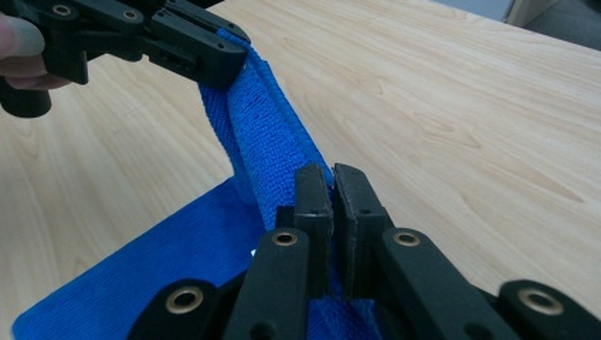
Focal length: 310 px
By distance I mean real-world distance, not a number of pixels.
(1) How far is the spot at pixel x=333, y=125 to the spot at pixel x=441, y=172?
Solution: 9.8 cm.
(2) How far is the spot at pixel x=233, y=213 to the spot at pixel x=244, y=320?
Solution: 17.3 cm.
(3) How far is the spot at pixel x=122, y=258 to the spot at pixel x=545, y=143?
Solution: 32.1 cm.
(4) The spot at pixel x=244, y=320 nearer to the lens than the spot at pixel x=122, y=258? Write 1 for yes and 0 for no.
Solution: 1
(5) Is the distance from the camera to the spot at pixel x=75, y=305 smaller than the distance from the camera to the spot at pixel x=545, y=143? Write 1 for yes and 0 for no.
Solution: 1
(6) Depth to the spot at pixel x=233, y=213, please.
Solution: 21.4 cm.
(7) How far into the scene is the spot at pixel x=333, y=125, counting from the camera?
Solution: 27.6 cm.
(8) Report the depth value at the spot at pixel x=441, y=172.
Solution: 23.3 cm.
